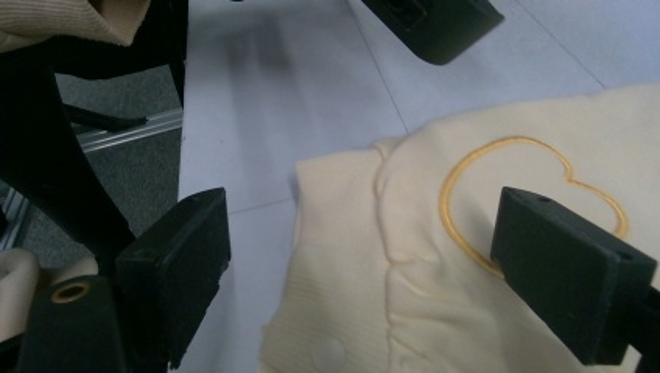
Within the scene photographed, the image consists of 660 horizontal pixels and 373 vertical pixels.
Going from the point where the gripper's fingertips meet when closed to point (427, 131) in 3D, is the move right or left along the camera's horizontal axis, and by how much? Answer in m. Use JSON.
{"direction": "right", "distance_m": 0.029}

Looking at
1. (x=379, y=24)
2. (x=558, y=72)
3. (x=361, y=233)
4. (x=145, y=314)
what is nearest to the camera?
(x=145, y=314)

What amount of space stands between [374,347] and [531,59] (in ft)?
0.530

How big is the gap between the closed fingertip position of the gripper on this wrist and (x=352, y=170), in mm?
16

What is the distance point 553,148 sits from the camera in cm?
12.5

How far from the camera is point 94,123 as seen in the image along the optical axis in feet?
3.428

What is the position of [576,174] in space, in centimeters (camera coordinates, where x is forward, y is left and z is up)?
(11.8, -8.7, 0.4)

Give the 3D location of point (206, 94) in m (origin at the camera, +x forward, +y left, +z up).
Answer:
(0.185, 0.067, 0.050)

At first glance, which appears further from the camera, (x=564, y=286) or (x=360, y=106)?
(x=360, y=106)

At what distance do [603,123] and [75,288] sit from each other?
173 millimetres

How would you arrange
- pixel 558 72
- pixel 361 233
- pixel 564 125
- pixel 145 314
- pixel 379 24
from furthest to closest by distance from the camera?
pixel 379 24
pixel 558 72
pixel 564 125
pixel 361 233
pixel 145 314

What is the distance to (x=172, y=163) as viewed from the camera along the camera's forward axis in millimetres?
1019

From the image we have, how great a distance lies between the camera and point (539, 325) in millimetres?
79

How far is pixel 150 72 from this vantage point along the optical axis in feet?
4.146

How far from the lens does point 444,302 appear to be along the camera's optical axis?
0.089 metres

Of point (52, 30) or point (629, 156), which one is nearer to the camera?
point (629, 156)

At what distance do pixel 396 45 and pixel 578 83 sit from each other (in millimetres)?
90

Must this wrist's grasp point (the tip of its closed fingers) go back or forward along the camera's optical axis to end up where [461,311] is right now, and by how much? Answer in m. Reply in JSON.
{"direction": "back", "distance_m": 0.024}

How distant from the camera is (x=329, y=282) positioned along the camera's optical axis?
3.94 inches

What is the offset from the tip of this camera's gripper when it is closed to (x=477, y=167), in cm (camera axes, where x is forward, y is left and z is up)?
(0.6, -4.3, 1.3)

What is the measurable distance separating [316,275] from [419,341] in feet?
0.110

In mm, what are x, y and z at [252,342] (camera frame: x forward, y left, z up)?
(114, 26, -53)

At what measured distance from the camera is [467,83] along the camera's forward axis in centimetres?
16.6

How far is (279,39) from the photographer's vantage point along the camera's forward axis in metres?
0.203

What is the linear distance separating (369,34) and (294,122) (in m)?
0.075

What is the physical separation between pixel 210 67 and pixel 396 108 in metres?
0.111

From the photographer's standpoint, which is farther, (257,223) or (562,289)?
(257,223)
